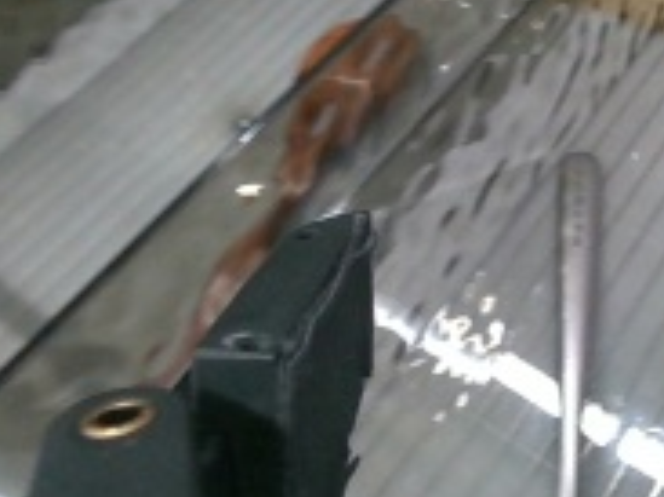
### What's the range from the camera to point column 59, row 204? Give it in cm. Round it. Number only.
31

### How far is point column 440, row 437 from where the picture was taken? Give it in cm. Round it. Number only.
22

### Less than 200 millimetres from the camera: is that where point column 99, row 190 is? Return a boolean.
false

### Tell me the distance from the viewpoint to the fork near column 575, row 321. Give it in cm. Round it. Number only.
22

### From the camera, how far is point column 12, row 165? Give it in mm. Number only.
324

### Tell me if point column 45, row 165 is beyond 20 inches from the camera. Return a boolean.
false

